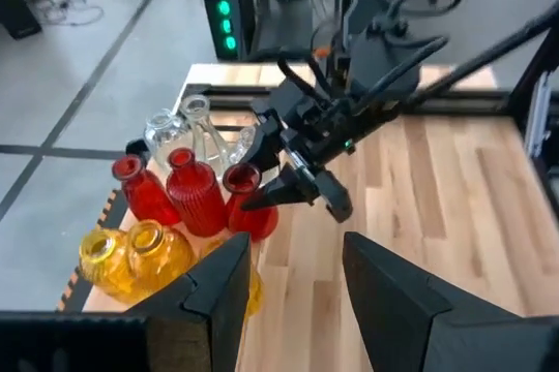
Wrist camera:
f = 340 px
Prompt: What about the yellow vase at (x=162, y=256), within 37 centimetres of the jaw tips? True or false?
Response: true

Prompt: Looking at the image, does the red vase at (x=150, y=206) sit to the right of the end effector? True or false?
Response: false

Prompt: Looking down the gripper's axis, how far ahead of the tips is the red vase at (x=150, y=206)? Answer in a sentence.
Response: The gripper's remaining advance to be level with the red vase at (x=150, y=206) is 27.5 centimetres.

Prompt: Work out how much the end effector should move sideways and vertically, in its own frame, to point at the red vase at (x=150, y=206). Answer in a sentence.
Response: The alignment correction needed for the red vase at (x=150, y=206) in the end effector's frame is 15.6 centimetres left and 10.1 centimetres down.

